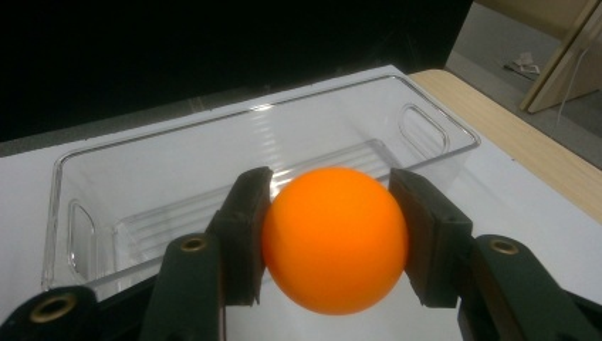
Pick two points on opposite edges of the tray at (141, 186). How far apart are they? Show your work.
Real span: about 26.2 cm
Edge pixels: (48, 241), (420, 89)
Span in pixels = sqrt((420 - 48)^2 + (241 - 89)^2) = 402 px
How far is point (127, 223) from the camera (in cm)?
23.8
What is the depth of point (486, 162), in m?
0.295
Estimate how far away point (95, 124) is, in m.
1.223
